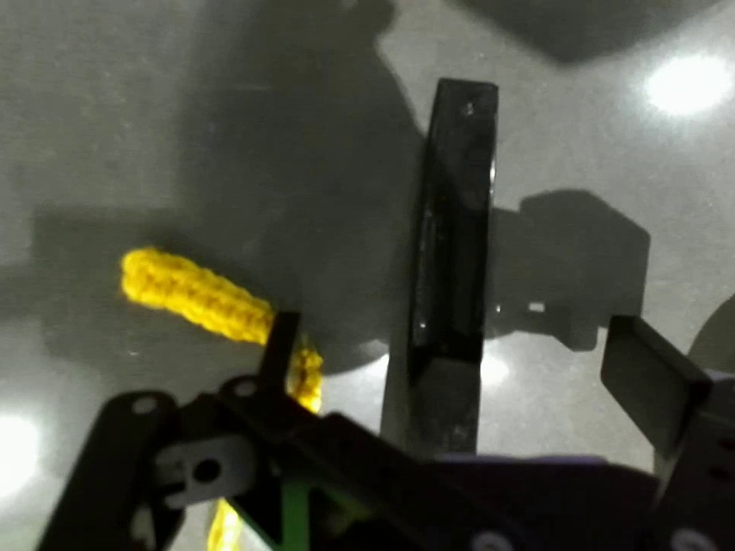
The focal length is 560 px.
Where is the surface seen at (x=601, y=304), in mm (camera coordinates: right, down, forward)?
(70, 9, 170)

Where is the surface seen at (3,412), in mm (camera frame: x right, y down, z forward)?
(-100, 38, 151)

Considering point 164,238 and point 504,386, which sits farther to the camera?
point 504,386

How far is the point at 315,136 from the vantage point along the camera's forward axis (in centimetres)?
14.7

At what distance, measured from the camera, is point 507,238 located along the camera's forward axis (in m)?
0.161

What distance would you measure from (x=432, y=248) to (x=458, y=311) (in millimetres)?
19

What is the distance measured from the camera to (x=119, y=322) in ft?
0.494

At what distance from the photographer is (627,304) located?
0.171 m

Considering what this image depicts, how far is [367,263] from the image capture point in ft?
0.515

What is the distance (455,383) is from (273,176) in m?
0.077

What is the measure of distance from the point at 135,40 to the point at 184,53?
0.038ft

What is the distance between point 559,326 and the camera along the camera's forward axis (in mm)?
169

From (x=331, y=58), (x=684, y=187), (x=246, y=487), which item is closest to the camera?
(x=246, y=487)

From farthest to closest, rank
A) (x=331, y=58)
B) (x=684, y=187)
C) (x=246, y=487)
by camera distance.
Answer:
1. (x=684, y=187)
2. (x=331, y=58)
3. (x=246, y=487)

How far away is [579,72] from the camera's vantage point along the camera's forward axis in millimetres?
152

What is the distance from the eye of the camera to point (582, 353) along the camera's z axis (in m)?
0.172

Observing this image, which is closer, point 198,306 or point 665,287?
point 198,306

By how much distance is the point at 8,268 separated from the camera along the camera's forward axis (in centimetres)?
14.2

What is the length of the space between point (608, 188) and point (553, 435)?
7.7 cm

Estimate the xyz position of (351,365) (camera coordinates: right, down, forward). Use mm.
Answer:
(-5, 26, 163)

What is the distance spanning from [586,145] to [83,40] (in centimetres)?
13.2

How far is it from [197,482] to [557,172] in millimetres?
121

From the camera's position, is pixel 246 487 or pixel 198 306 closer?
pixel 246 487
